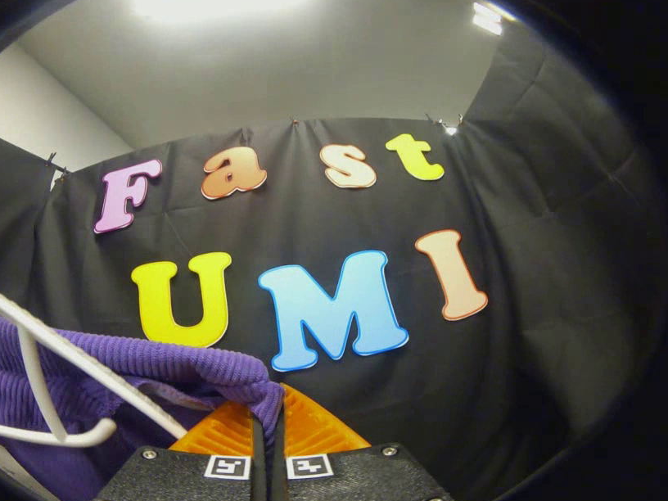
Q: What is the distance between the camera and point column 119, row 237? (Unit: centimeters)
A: 64.6 cm
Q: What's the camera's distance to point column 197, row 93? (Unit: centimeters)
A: 160.2 cm
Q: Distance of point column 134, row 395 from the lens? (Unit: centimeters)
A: 6.5 cm
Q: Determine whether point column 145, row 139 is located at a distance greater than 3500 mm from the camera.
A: nope
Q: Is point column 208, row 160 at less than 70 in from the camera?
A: yep
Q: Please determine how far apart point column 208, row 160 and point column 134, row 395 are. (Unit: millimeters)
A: 961 mm
